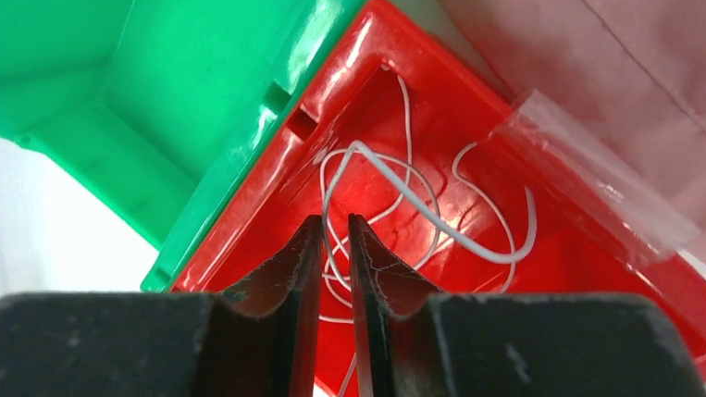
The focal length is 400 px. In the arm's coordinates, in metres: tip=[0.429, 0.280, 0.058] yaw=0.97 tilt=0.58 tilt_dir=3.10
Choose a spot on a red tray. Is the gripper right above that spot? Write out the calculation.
Red tray: pixel (444, 84)
Where the gripper would land: (364, 177)
Offset right in the image ≈ 0.038 m
Offset up in the image ≈ 0.058 m
Image right, in the arm's axes = (cos(yaw), sin(yaw)) = (cos(0.97), sin(0.97)) = (0.565, 0.825)
Image up, in the arm's axes = (-sin(yaw), cos(yaw)) = (-0.825, 0.565)
Move = offset right × image right + offset up × image up = 0.038 × (0.565, 0.825) + 0.058 × (-0.825, 0.565) = (-0.026, 0.064) m
New position = tip + move = (0.429, 0.280) + (-0.026, 0.064) = (0.403, 0.344) m
Distance to move = √((-0.026)² + 0.064²) = 0.069 m
Lined up (within 0.02 m)? 0.069 ≥ 0.02, so no
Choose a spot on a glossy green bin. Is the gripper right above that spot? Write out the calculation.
Glossy green bin: pixel (136, 58)
Where the gripper would land: (364, 177)
Offset right in the image ≈ -0.123 m
Offset up in the image ≈ 0.050 m
Image right, in the arm's axes = (cos(yaw), sin(yaw)) = (cos(0.97), sin(0.97)) = (0.565, 0.825)
Image up, in the arm's axes = (-sin(yaw), cos(yaw)) = (-0.825, 0.565)
Move = offset right × image right + offset up × image up = -0.123 × (0.565, 0.825) + 0.050 × (-0.825, 0.565) = (-0.111, -0.073) m
New position = tip + move = (0.429, 0.280) + (-0.111, -0.073) = (0.318, 0.207) m
Distance to move = √((-0.111)² + (-0.073)²) = 0.133 m
Lined up (within 0.02 m)? 0.133 ≥ 0.02, so no
